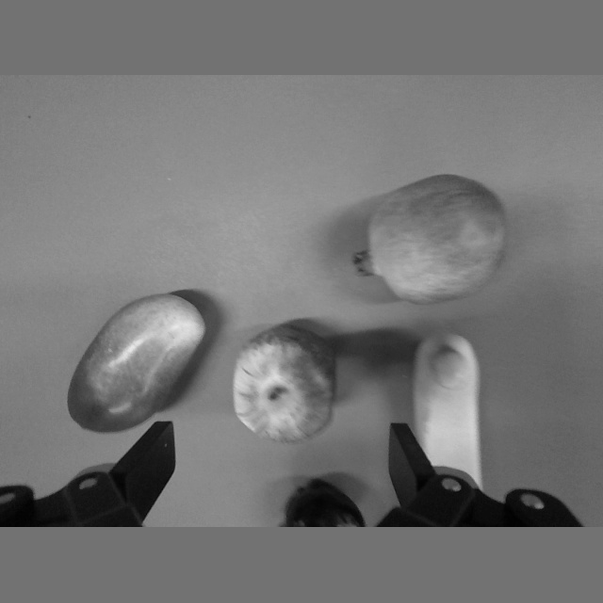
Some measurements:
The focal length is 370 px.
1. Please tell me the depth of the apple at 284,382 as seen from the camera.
8.5 inches.
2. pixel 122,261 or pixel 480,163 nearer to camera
Pixel 480,163.
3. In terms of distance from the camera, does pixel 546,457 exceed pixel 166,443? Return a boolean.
True
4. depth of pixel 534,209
9.4 inches.
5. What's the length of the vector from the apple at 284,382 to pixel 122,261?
6.6 inches.
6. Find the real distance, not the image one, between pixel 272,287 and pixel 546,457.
9.2 inches.
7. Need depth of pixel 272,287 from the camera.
10.6 inches.
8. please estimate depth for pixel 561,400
10.0 inches.
